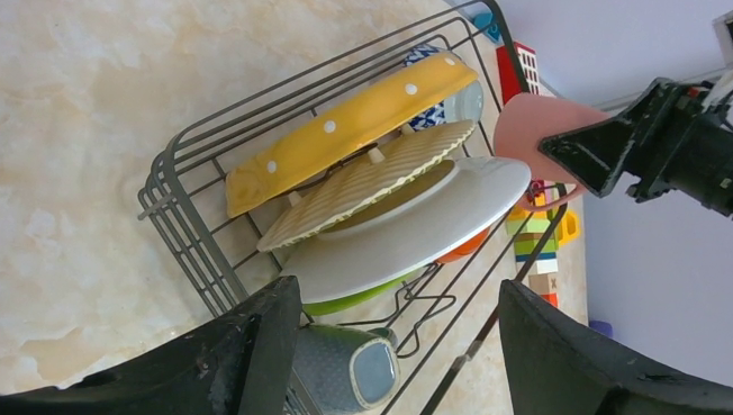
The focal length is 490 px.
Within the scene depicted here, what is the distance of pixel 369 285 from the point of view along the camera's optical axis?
0.871ft

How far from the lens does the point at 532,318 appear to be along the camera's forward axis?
108mm

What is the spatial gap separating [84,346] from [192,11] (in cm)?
25.7

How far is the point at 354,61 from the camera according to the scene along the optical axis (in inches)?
20.08

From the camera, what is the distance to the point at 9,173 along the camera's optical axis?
0.967 feet

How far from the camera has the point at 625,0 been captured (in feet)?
2.138

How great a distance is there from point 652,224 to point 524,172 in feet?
2.168

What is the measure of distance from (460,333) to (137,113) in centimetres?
40.4

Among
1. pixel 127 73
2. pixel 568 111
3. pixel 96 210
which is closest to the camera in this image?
pixel 96 210

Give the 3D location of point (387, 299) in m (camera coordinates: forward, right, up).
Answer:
(0.489, 0.021, -0.094)

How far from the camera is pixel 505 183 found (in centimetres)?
29.8

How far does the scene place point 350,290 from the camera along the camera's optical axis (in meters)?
0.270

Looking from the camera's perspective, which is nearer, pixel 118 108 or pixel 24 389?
pixel 24 389

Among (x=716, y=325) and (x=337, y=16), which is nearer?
(x=337, y=16)

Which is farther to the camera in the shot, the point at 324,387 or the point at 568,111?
the point at 568,111

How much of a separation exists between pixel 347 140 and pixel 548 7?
562 mm

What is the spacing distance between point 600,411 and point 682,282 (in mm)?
867

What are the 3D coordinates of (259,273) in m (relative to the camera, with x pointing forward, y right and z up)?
(0.394, -0.086, -0.054)

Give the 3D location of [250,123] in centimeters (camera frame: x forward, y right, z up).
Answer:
(41.2, -9.6, 6.9)

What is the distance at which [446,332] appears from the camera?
0.542 meters

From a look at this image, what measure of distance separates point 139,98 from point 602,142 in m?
0.354

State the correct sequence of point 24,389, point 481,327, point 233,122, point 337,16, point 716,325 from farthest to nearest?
1. point 716,325
2. point 481,327
3. point 337,16
4. point 233,122
5. point 24,389

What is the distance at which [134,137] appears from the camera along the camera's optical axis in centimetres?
34.6
